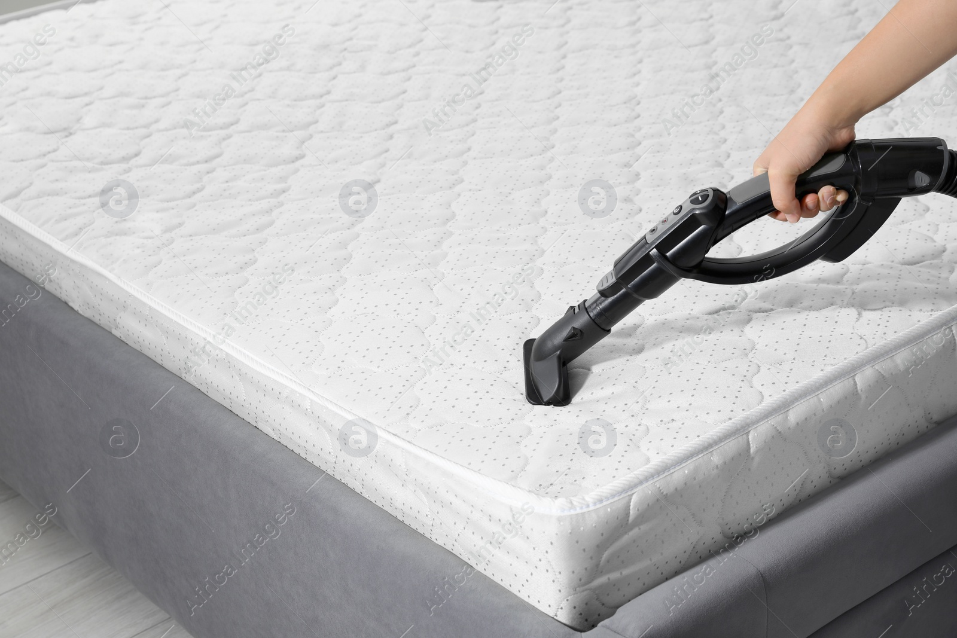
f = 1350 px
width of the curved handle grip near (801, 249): 0.10 meters.
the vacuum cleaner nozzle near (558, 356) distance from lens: 1.37 meters.
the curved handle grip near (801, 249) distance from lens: 1.44 meters.
